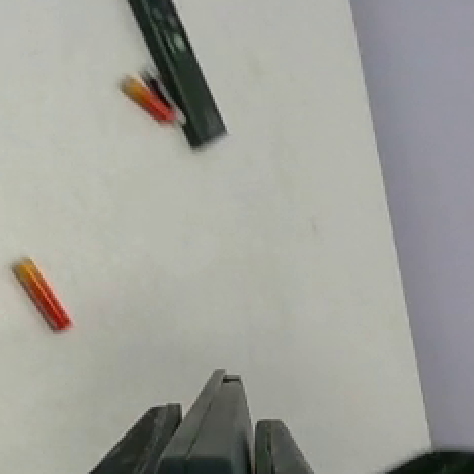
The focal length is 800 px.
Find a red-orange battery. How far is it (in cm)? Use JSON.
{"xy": [29, 274], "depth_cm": 41.8}
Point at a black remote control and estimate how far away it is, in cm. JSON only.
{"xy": [154, 11], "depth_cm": 53.7}
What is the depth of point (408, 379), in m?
0.84
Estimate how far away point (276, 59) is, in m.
0.70
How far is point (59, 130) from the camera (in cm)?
46.3
